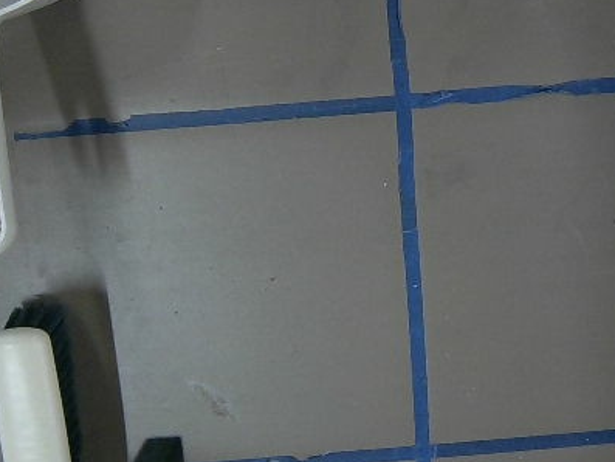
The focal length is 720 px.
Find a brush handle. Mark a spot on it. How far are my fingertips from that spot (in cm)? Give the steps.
Where the fingertips would meet: at (396, 448), depth ≈ 16.0 cm
Brush handle: at (19, 352), depth ≈ 42.3 cm
Forward = object depth − fingertip depth = 42.3 − 16.0 = 26.3 cm
Right of the fingertips ≈ -20.2 cm
Down from the fingertips ≈ 3.8 cm
Total distance = √(forward² + right² + down²) = √(26.3² + (-20.2)² + 3.8²) = 33.4 cm
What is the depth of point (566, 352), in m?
0.486
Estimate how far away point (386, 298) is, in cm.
47.9
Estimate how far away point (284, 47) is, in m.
0.457
